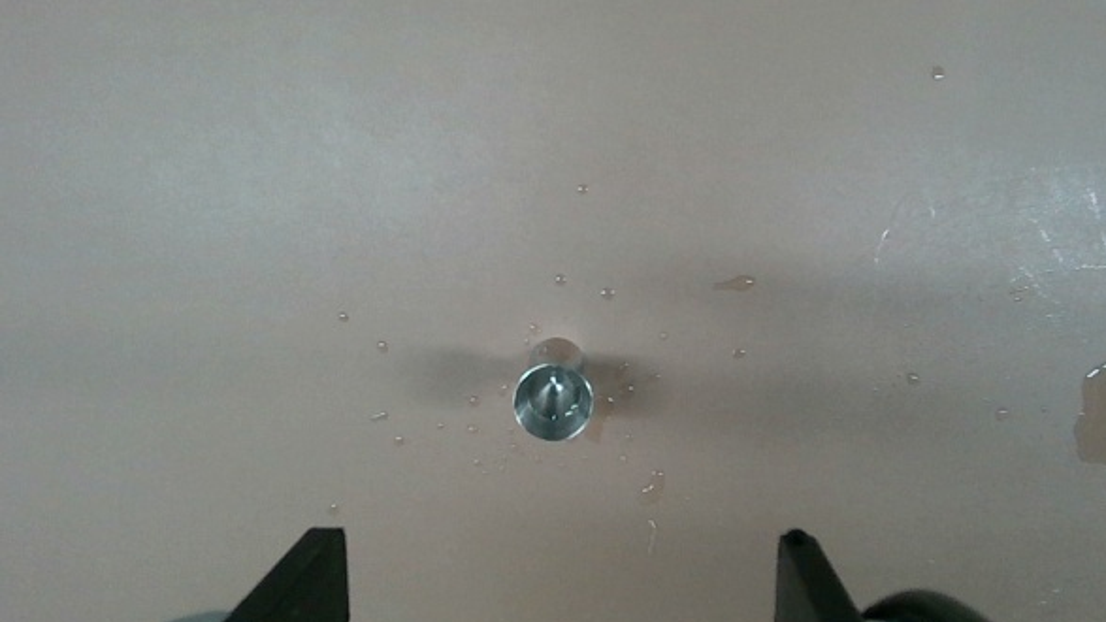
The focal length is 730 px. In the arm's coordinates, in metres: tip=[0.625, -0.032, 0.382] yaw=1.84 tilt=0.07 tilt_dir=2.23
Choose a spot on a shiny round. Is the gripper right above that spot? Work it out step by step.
Shiny round: pixel (562, 404)
Spot straight below the gripper: (563, 366)
Error right in the image: about -0.001 m
Error up in the image: about -0.024 m
Image right, in the arm's axes = (cos(yaw), sin(yaw)) = (cos(1.84), sin(1.84)) = (-0.266, 0.964)
Image up, in the arm's axes = (-sin(yaw), cos(yaw)) = (-0.964, -0.266)
Move = error right * image right + error up * image up = -0.001 * (-0.266, 0.964) + (-0.024) * (-0.964, -0.266) = (0.023, 0.005) m
Goal = tip + move = (0.625, -0.032) + (0.023, 0.005) = (0.648, -0.027) m
Distance to move = sqrt(0.023^2 + 0.005^2) = 0.024 m
Lined up (within 0.02 m)? 0.024 >= 0.02, so no
